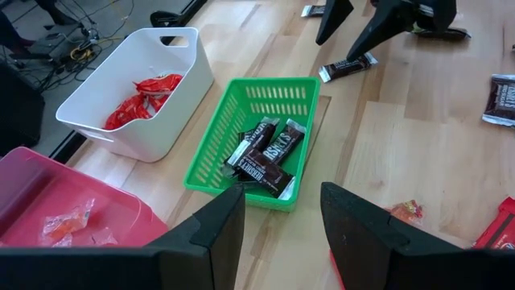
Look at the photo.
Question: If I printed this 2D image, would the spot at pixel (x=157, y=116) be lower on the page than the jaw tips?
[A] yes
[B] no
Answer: B

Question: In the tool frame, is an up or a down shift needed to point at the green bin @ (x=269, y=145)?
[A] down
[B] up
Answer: A

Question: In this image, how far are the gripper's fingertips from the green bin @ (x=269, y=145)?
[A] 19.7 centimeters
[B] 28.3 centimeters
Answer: A

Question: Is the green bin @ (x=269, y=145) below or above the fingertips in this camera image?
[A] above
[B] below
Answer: A

